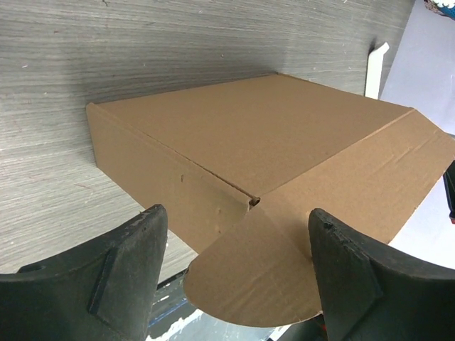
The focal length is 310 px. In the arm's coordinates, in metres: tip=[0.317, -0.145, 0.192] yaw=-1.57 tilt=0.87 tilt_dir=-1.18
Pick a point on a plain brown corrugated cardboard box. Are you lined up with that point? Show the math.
Plain brown corrugated cardboard box: at (247, 152)
Spot straight below the gripper: (236, 209)
Offset right in the picture ≈ 0.044 m
Offset up in the picture ≈ 0.002 m
Picture right, in the arm's axes = (cos(yaw), sin(yaw)) = (cos(-1.57), sin(-1.57)) = (0.001, -1.000)
Picture up, in the arm's axes = (-sin(yaw), cos(yaw)) = (1.000, 0.001)
Move = offset right × picture right + offset up × picture up = 0.044 × (0.001, -1.000) + 0.002 × (1.000, 0.001) = (0.002, -0.044) m
New position = tip + move = (0.317, -0.145) + (0.002, -0.044) = (0.319, -0.189) m
Distance to move = √(0.002² + (-0.044)²) = 0.044 m
Lined up (within 0.02 m)? 0.044 ≥ 0.02, so no
